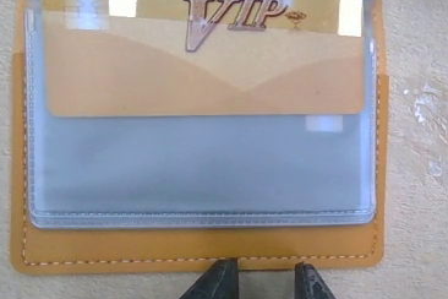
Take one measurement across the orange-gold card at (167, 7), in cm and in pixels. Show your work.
Real size: about 8.5 cm
Opposite edges: (43, 7), (362, 7)
Apparent size = 362 - 43 = 319 px
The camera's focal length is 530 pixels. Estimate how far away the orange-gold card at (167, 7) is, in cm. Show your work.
Depth = focal length * real size / apparent size = 530 * 8.5 / 319 = 14.1 cm
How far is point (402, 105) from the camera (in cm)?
16.8
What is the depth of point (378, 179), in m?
0.17
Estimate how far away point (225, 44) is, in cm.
14.1
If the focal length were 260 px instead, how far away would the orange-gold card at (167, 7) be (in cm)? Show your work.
Depth = focal length * real size / apparent size = 260 * 8.5 / 319 = 6.9 cm
